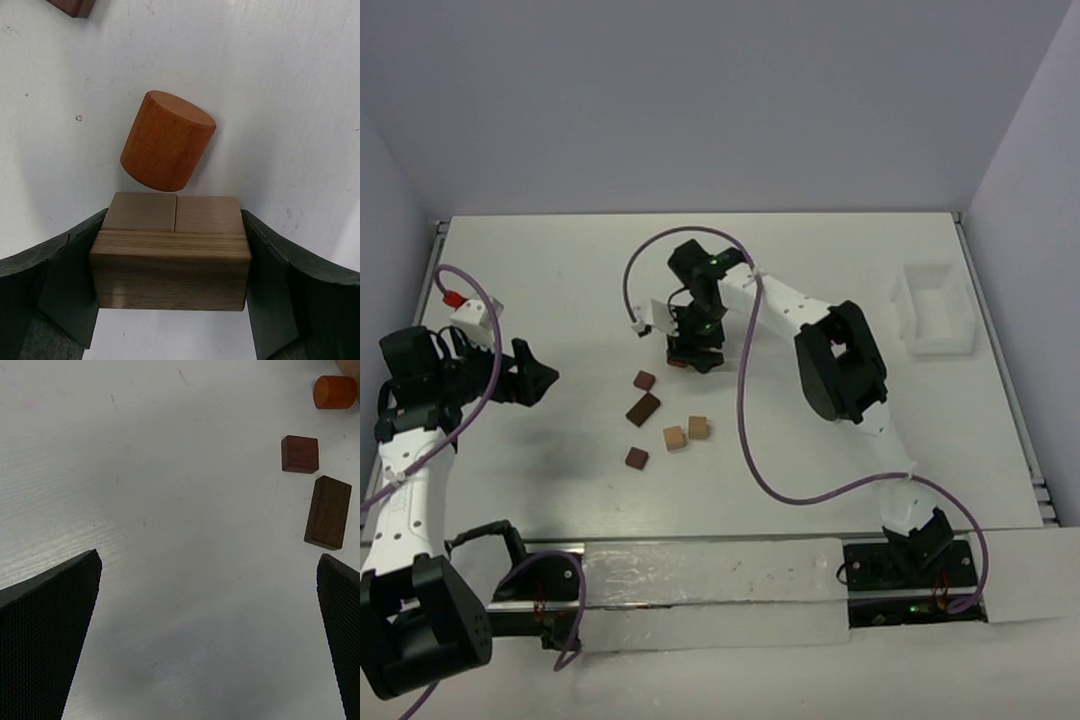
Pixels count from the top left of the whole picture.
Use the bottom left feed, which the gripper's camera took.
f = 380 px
In this wrist-cam shot, is the dark cube at 299,453 on the left or the right side of the fingers?
right
left or right to line up w/ the dark long block at 328,511?
right
How far ahead of the fingertips is the dark long block at 328,511, measured along the gripper's pointing direction in millimeters? Leave out the unit.
127
How far does the hand need to go straight ahead to be even with the dark cube at 299,453 in millimeters? Leave out the unit.
169
